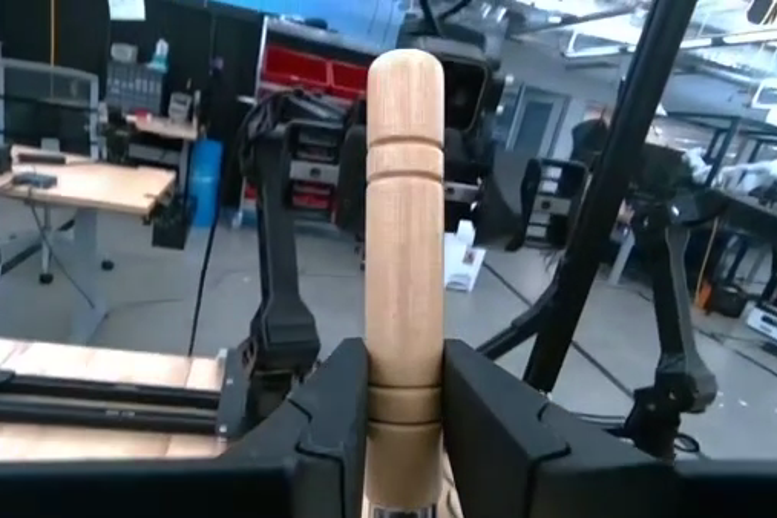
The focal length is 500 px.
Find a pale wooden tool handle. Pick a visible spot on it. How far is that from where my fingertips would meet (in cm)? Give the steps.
Where the fingertips would meet: pixel (405, 367), depth ≈ 11.0 cm
Pale wooden tool handle: pixel (405, 163), depth ≈ 9.6 cm
Forward = object depth - fingertip depth = 9.6 - 11.0 = -1.4 cm
Right of the fingertips ≈ -0.1 cm
Down from the fingertips ≈ -4.2 cm
Straight-line distance = √(forward² + right² + down²) = √((-1.4)² + (-0.1)² + (-4.2)²) = 4.4 cm
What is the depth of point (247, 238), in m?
4.277
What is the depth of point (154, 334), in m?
2.491
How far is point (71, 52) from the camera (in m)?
4.120
